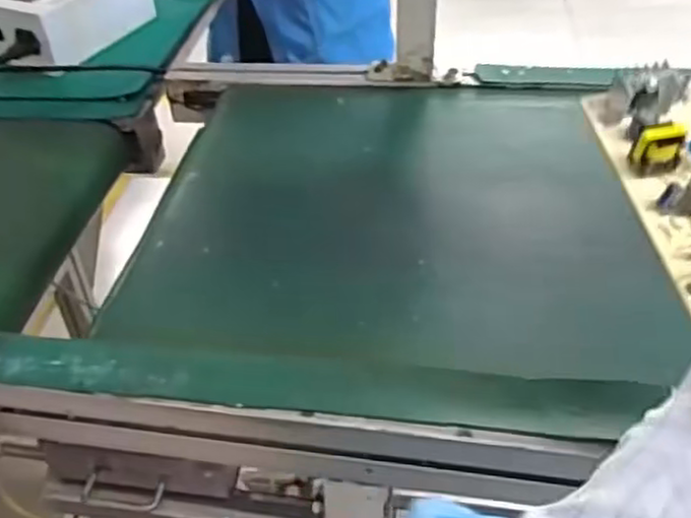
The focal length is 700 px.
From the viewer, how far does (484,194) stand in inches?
27.21

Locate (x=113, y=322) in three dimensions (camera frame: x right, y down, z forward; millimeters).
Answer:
(-176, 48, 517)

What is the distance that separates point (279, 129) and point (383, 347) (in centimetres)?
25.0

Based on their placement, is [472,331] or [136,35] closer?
[472,331]

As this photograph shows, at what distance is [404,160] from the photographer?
704 mm

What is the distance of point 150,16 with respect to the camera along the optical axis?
92.2 centimetres

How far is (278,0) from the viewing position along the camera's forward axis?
1.095 m

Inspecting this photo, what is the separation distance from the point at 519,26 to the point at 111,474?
238.4cm

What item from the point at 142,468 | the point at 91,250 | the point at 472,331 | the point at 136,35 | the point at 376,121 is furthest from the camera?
the point at 91,250

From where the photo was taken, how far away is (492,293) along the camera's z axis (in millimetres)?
670

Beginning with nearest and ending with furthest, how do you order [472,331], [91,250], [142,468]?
[142,468] < [472,331] < [91,250]

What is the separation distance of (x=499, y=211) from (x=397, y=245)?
0.343ft

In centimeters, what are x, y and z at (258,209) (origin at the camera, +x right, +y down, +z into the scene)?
(-8.1, -4.6, 64.0)

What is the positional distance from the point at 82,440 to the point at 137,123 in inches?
15.90

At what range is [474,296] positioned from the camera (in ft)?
2.198

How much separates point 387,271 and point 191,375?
10.35 inches

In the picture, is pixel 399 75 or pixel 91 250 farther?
pixel 91 250

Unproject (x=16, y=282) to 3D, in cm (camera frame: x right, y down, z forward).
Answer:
(-30.2, 2.2, 61.8)

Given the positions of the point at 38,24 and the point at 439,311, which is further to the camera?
the point at 38,24

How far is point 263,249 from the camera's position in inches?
24.51

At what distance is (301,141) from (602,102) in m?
0.408

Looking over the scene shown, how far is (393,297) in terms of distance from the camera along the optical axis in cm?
65.7

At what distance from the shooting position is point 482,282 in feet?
2.210
